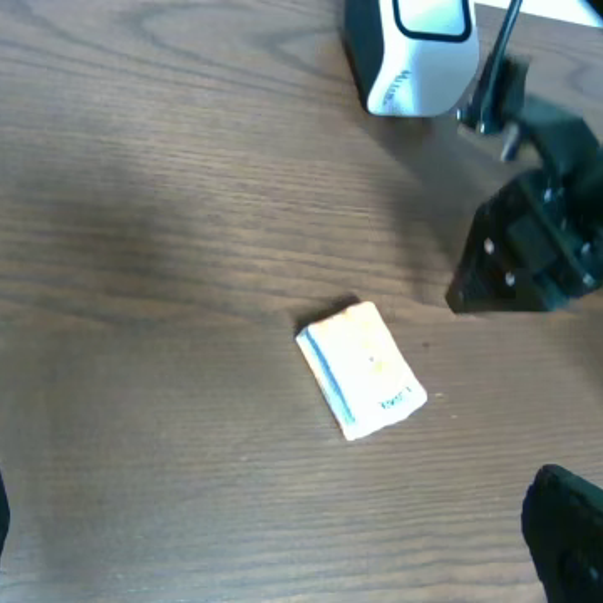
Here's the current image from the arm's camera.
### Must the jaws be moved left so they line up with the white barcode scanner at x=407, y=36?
nope

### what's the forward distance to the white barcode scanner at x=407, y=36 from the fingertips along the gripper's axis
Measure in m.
0.377 m

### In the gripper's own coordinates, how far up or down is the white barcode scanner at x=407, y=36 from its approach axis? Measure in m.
up 0.073 m

